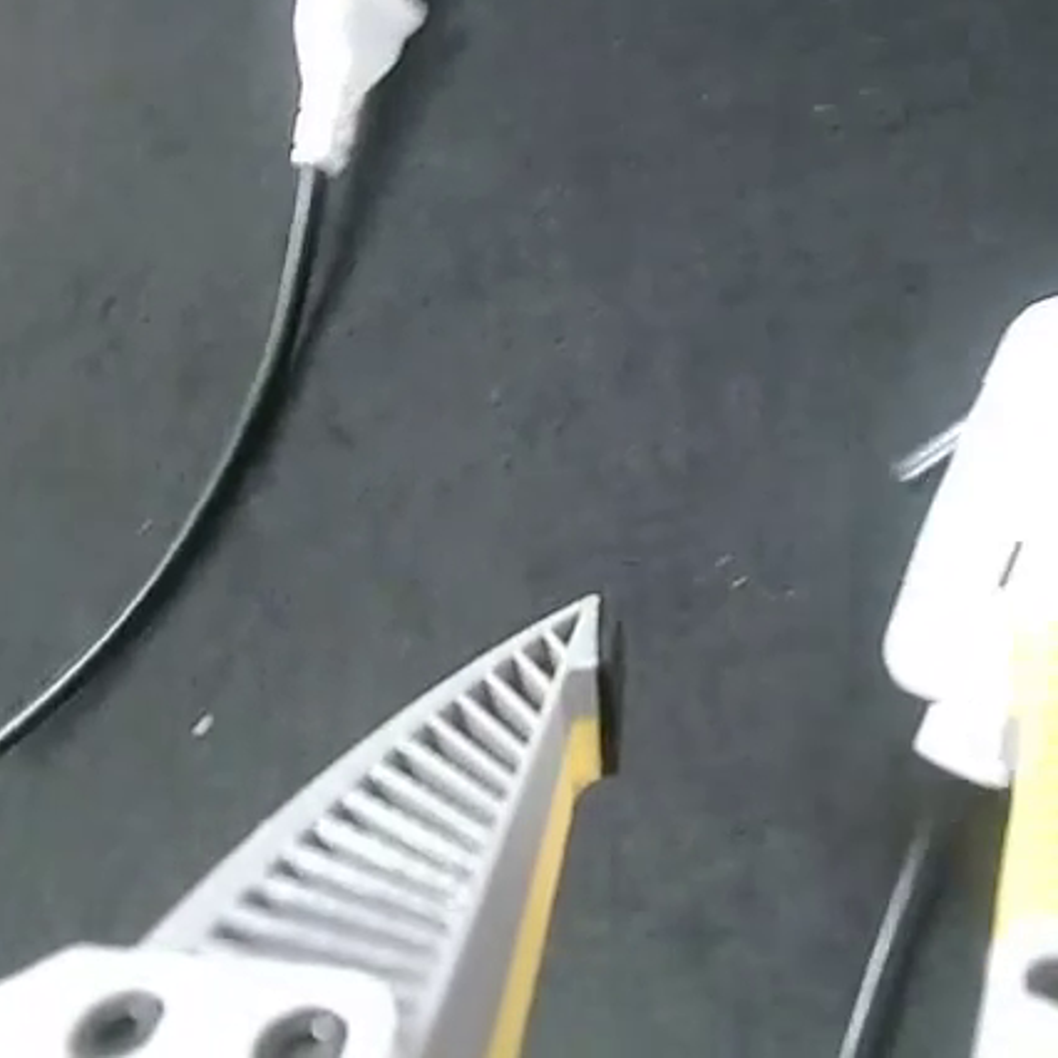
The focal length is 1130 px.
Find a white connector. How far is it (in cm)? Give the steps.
Position in the image: (356, 13)
Edge pixels: (294, 32), (413, 32)
Size in pixels = 413 - 294 = 119 px
Real size ≈ 2.2 cm
Depth = focal length * real size / size in pixels = 1130 * 2.2 / 119 = 20.9 cm
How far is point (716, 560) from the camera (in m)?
0.168
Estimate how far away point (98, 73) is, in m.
0.256
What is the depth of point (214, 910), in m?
0.083
